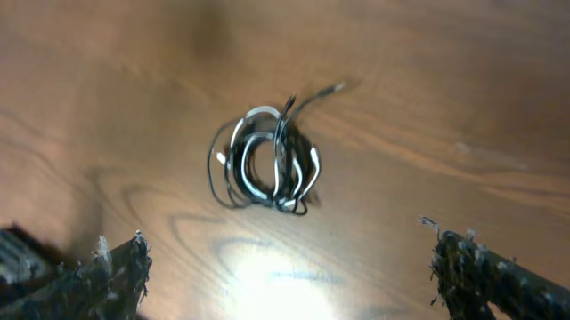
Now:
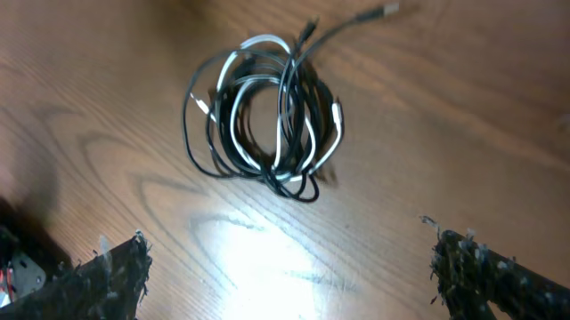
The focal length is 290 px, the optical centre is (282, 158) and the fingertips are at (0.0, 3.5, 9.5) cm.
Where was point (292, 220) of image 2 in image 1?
[290, 234]
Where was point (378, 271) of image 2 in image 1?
[356, 264]
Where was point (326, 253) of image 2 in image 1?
[317, 256]
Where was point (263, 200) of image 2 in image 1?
[267, 221]
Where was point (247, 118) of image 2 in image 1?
[252, 164]
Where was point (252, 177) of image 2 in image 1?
[258, 204]
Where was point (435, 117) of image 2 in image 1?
[380, 151]
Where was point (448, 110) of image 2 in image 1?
[387, 146]
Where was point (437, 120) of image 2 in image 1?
[381, 153]
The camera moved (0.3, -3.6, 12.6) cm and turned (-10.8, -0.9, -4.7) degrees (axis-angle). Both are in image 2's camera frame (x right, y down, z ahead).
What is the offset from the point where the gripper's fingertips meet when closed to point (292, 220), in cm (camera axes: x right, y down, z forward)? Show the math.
Match in image 1: (290, 234)
Lens distortion: small
Corrected for the turn = (290, 234) rotated by (10.8, 0.9, 4.7) degrees = (290, 178)
Parallax in y = 178 - 220 = -42 px
Pixels from centre = 178 - 158 = 20 px
Depth = (focal length * move down - pixels from centre * move ahead) / parallax = (290 * (-3.6) - 20 * 12.6) / (-42) = (-1044 - 252) / (-42) = -1296 / (-42) = 30.9 cm
Right of the camera = (x - centre x) * depth / focal length = (292 - 282) * 30.9 / 290 = 1.1 cm
Down from the camera = (y - centre y) * depth / focal length = (220 - 158) * 30.9 / 290 = 6.6 cm
From the fingertips = (right, down, depth) - fingertips = (1.1, 6.6, 30.9) - (0.0, 3.5, 9.5) = (1.1, 3.1, 21.4) cm
Would the fingertips close on that exact spot? no
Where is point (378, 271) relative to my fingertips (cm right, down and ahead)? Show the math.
Match in image 1: (356, 264)
Lens distortion: small
Corrected for the turn = (356, 264) rotated by (10.8, 0.9, 4.7) degrees = (351, 211)
Parallax in y = 211 - 271 = -60 px
Pixels from centre = 211 - 158 = 53 px
Depth = (focal length * move down - pixels from centre * move ahead) / parallax = (290 * (-3.6) - 53 * 12.6) / (-60) = (-1044 - 667.8) / (-60) = -1711.8 / (-60) = 28.5 cm
Right of the camera ≈ 9.6 cm
Down from the camera ≈ 11.2 cm
From the fingertips = (right, down, depth) - fingertips = (9.6, 11.2, 28.5) - (0.0, 3.5, 9.5) = (9.6, 7.7, 19.0) cm
Would the fingertips close on that exact spot? no
